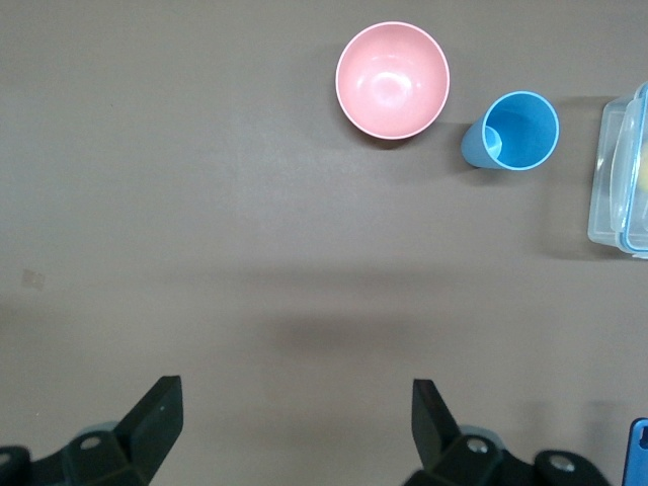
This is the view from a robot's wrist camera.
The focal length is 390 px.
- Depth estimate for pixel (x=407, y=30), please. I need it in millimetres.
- 457 mm
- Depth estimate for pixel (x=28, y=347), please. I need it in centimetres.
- 54.2 cm
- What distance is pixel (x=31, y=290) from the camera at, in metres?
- 0.535 m
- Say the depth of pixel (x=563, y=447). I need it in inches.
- 22.1 in
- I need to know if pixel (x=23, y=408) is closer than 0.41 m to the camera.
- no
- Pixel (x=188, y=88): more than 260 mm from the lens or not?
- yes
